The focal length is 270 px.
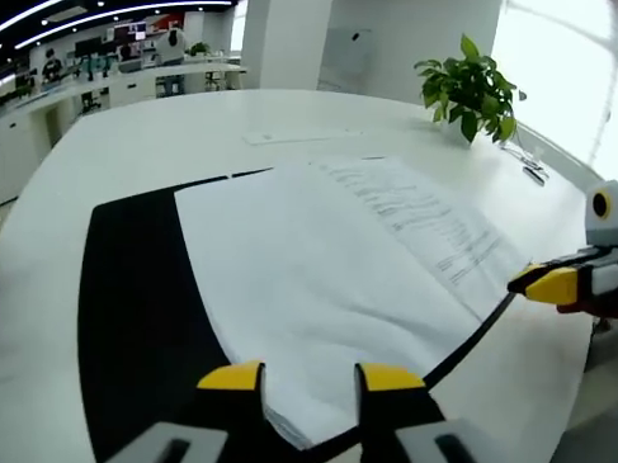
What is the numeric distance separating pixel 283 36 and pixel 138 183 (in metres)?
2.710

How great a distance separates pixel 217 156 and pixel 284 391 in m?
0.350

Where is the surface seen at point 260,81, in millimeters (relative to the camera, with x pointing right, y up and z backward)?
(-495, 1549, -2426)

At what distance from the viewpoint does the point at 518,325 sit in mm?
198

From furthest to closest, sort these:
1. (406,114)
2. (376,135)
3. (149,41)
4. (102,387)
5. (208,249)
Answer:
(149,41), (406,114), (376,135), (208,249), (102,387)

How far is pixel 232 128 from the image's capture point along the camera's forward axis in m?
0.503

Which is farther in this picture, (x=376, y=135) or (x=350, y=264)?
(x=376, y=135)

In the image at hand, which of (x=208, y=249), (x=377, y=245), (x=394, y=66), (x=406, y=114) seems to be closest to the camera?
(x=208, y=249)

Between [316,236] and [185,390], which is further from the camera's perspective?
[316,236]

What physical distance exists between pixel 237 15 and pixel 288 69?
4685 mm

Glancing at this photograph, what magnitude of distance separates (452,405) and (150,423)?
19.8 centimetres

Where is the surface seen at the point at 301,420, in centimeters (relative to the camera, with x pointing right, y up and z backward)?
(-0.4, -10.8, -12.5)

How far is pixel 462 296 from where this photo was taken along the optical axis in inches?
8.25

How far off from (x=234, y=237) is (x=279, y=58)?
278.7 centimetres

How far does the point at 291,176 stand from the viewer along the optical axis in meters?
0.340

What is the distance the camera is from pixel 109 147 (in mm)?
399

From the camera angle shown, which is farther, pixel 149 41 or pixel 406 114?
pixel 149 41

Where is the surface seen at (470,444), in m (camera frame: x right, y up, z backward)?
(0.042, -0.055, -0.043)

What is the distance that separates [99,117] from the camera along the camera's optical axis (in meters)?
0.600

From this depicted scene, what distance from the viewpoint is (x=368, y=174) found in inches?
14.92

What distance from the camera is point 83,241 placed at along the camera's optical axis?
0.679ft

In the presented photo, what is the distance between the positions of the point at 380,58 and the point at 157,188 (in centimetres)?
313.7

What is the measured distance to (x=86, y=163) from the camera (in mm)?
345
